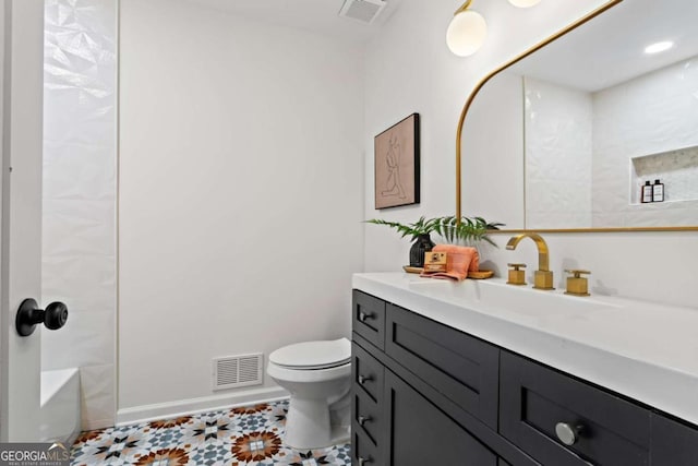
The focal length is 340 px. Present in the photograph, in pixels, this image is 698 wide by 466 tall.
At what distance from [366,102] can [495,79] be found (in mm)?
1217

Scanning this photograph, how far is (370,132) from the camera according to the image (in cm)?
239

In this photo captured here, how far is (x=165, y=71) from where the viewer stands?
1.99 m

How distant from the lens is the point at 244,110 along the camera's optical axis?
2164mm

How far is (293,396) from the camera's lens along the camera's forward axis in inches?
68.2

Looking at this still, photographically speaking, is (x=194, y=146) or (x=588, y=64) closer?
(x=588, y=64)

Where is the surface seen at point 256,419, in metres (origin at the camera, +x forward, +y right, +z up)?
(1.97, -0.53, -1.08)

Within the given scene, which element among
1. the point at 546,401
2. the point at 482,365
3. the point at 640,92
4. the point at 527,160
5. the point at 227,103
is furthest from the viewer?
the point at 227,103

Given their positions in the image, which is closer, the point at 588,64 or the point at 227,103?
the point at 588,64

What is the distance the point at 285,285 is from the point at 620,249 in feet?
5.83

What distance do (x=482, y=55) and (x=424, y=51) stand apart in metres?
0.46

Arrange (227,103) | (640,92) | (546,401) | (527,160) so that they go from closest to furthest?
(546,401), (640,92), (527,160), (227,103)

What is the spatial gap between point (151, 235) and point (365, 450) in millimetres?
1605

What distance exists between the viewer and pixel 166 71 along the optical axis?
1991mm

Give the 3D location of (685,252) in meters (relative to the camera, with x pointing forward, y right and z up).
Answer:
(0.81, 0.80, -0.05)

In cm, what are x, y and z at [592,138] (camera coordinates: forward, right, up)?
(101, 73, 28)

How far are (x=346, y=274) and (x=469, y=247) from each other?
3.66ft

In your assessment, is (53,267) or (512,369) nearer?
(512,369)

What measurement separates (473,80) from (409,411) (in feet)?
4.35

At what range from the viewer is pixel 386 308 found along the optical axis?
1167 mm

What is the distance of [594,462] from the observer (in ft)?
1.71

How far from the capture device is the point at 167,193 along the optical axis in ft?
6.56

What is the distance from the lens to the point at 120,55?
1901 millimetres
